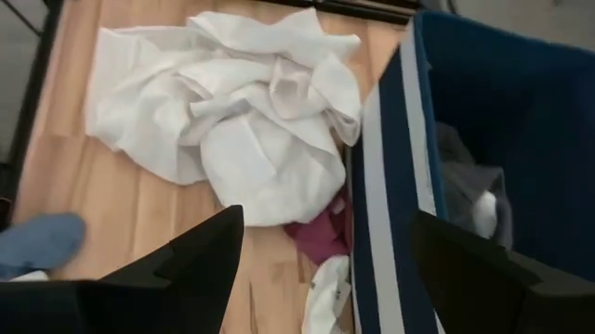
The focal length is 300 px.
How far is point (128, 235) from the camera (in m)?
0.388
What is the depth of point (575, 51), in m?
0.339
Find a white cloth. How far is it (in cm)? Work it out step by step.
Location: (221, 93)
Opposite edges: (85, 120), (360, 116)
Span in pixels = √((360 − 85)² + (120 − 116)²) = 275 px
True span ≈ 39.1 cm
Depth = focal length × true span ÷ span in pixels = 300 × 39.1 ÷ 275 = 42.7 cm
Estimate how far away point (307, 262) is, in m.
0.436
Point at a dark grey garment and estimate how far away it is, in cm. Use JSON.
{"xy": [471, 179], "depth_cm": 34.7}
